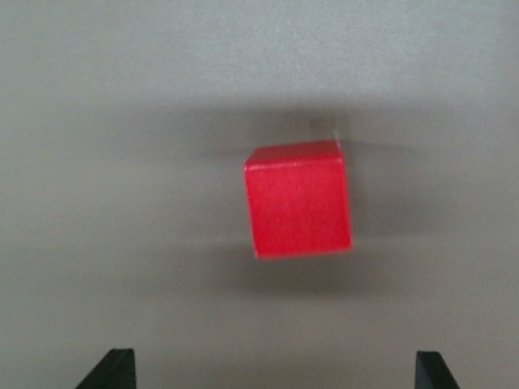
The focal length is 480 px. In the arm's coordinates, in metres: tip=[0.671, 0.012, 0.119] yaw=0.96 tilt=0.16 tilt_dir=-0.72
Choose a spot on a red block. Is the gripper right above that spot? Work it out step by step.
Red block: at (296, 182)
Where the gripper would land: (293, 228)
Error right in the image ≈ 0.005 m
Error up in the image ≈ 0.042 m
Image right, in the arm's axes = (cos(yaw), sin(yaw)) = (cos(0.96), sin(0.96)) = (0.574, 0.819)
Image up, in the arm's axes = (-sin(yaw), cos(yaw)) = (-0.819, 0.574)
Move = error right × image right + error up × image up = 0.005 × (0.574, 0.819) + 0.042 × (-0.819, 0.574) = (-0.032, 0.028) m
New position = tip + move = (0.671, 0.012) + (-0.032, 0.028) = (0.639, 0.040) m
Distance to move = √((-0.032)² + 0.028²) = 0.043 m
Lined up (within 0.02 m)? 0.043 ≥ 0.02, so no
